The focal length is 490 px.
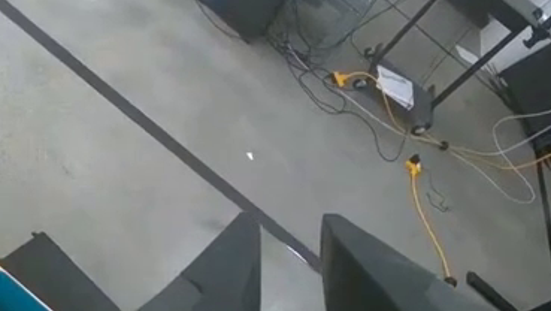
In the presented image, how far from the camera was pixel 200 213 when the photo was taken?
189.9 cm

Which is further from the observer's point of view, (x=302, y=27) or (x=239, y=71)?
(x=302, y=27)

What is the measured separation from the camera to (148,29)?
7.950 feet

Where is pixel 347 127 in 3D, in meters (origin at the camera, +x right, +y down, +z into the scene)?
(0.419, -0.164, 2.952)

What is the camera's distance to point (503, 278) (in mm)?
2925

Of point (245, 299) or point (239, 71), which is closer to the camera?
point (245, 299)

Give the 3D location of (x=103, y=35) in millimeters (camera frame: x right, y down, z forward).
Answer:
(-796, -556, 2197)

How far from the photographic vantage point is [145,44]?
7.655 feet

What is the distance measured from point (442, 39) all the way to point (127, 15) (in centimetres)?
250.7

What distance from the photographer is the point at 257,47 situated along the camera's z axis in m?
2.916

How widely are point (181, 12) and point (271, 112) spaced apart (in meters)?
0.758

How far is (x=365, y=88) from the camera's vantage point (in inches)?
131.75

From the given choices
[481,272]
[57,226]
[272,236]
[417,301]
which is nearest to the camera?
[417,301]

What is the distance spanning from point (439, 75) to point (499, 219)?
1158mm

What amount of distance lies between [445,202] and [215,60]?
5.429ft

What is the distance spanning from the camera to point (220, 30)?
2.793 meters

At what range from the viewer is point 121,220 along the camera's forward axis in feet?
5.466

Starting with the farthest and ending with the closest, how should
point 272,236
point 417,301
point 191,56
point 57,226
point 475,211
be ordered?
1. point 475,211
2. point 191,56
3. point 272,236
4. point 57,226
5. point 417,301

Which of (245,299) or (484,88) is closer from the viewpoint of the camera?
(245,299)

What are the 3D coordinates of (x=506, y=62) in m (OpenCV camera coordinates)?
(2.105, -0.853, 4.627)

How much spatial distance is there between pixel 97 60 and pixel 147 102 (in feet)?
0.933

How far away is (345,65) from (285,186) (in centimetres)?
140.3

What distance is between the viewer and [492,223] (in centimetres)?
325.3
